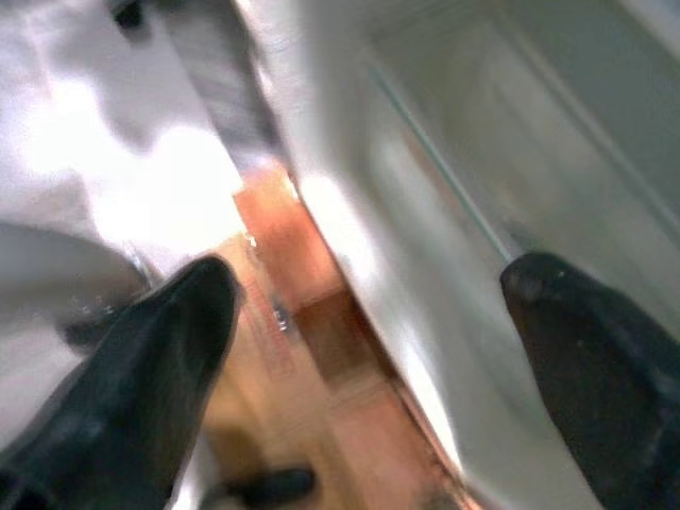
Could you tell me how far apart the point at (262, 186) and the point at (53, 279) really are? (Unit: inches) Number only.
12.2
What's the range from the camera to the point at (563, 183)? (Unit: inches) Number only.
13.7
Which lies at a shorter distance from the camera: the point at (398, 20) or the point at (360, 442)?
point at (398, 20)
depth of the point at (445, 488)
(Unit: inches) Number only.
18.6
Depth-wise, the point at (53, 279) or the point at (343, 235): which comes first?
point at (53, 279)
